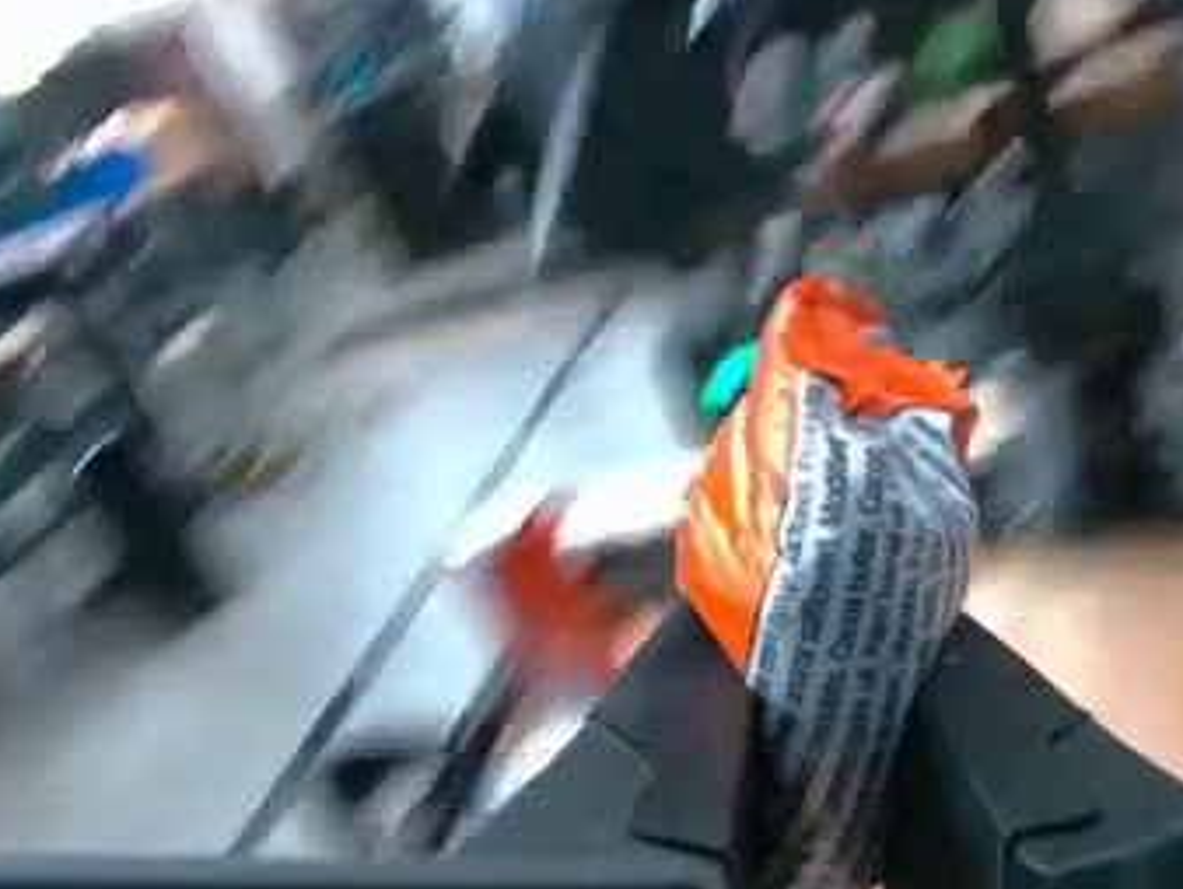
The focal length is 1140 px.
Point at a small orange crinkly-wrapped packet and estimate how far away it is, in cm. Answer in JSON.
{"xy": [824, 537], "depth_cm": 8.1}
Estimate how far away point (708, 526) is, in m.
0.092
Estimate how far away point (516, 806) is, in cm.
6.4
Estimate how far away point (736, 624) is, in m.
0.084
